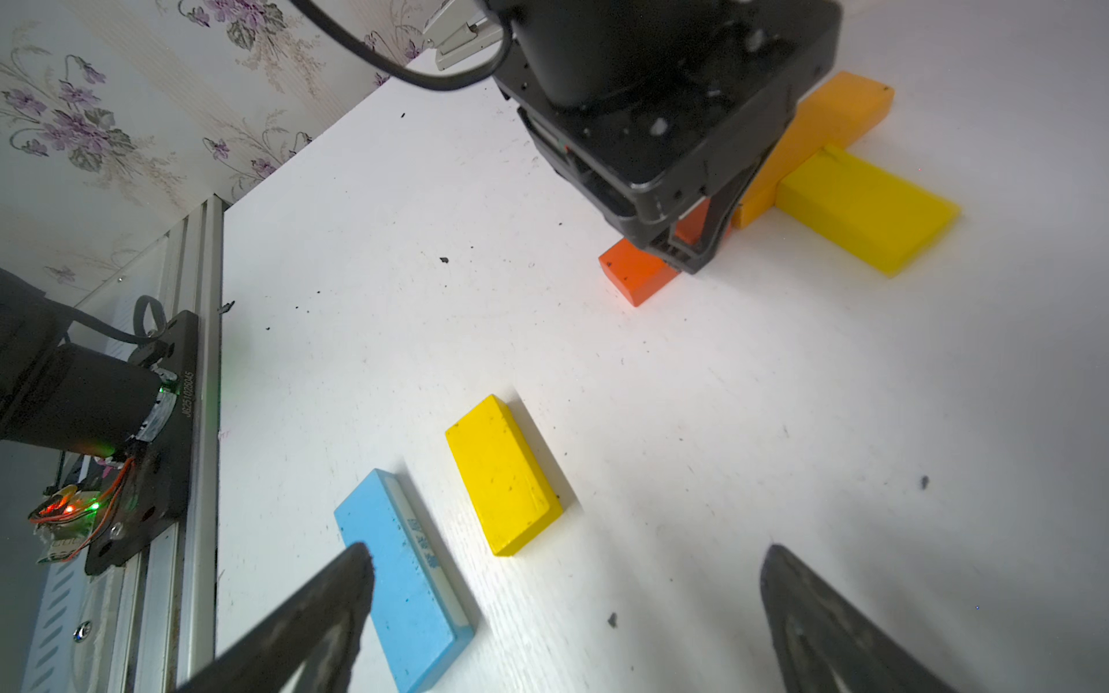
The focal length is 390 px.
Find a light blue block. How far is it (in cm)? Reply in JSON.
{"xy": [421, 624], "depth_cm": 15.2}
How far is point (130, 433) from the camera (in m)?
0.27
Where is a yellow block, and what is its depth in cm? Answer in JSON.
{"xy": [517, 506], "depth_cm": 16.0}
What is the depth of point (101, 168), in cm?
42.3
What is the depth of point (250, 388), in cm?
28.3
